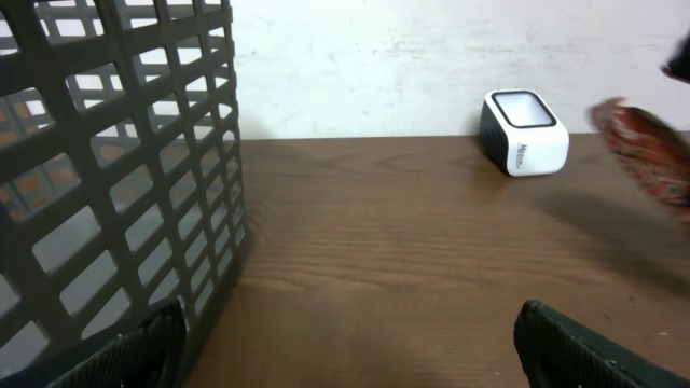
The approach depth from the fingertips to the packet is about 17.7 cm.
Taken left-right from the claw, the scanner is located 23.2 cm to the right.
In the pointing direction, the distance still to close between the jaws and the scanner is 37.7 cm.
